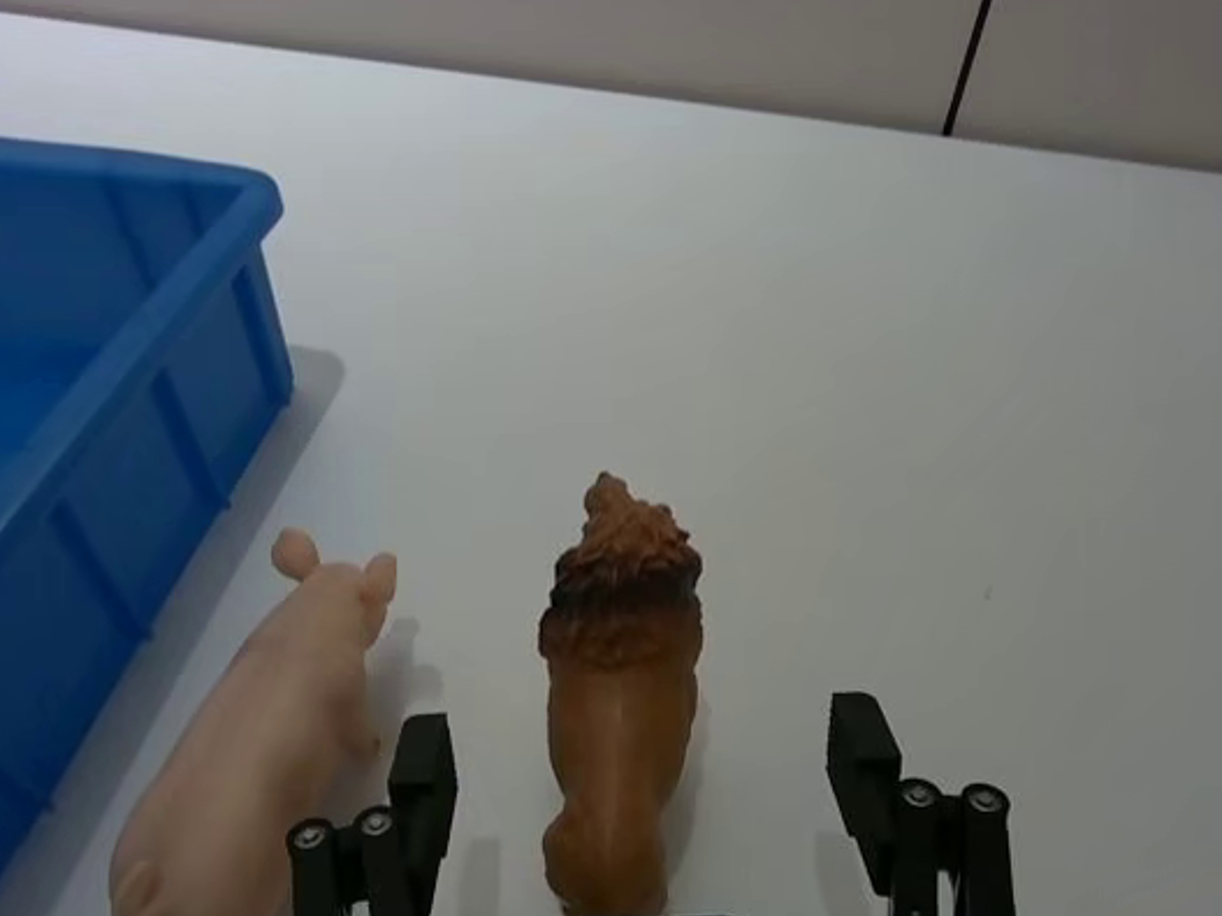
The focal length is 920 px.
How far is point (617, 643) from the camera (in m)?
0.177
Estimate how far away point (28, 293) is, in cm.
29.7
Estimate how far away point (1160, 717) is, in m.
0.237
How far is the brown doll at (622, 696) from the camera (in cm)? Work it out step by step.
Actual size ≈ 3.0 cm
Edges: (550, 696), (696, 696)
Size in pixels = 696 - 550 = 146 px
Depth = focal length · actual size / size in pixels = 920 · 3.0 / 146 = 18.9 cm
